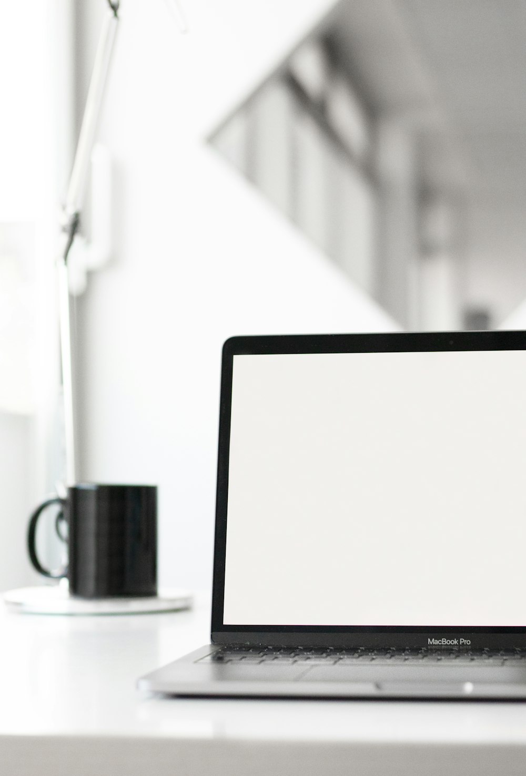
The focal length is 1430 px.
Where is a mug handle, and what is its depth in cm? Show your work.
Location: (33, 538)
Opposite edges: (44, 575), (48, 498)
Size in pixels = √((48 − 44)² + (575 − 498)²) = 77 px
True size ≈ 7.0 cm
Depth = focal length × true size ÷ size in pixels = 1430 × 7.0 ÷ 77 = 130.0 cm
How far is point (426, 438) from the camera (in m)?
0.968
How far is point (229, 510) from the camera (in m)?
0.967
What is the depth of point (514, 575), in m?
0.939
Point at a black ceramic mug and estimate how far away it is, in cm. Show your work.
Location: (104, 540)
Opposite edges: (44, 501), (156, 574)
Size in pixels = √((156 − 44)² + (574 − 501)²) = 134 px
True size ≈ 11.4 cm
Depth = focal length × true size ÷ size in pixels = 1430 × 11.4 ÷ 134 = 121.7 cm
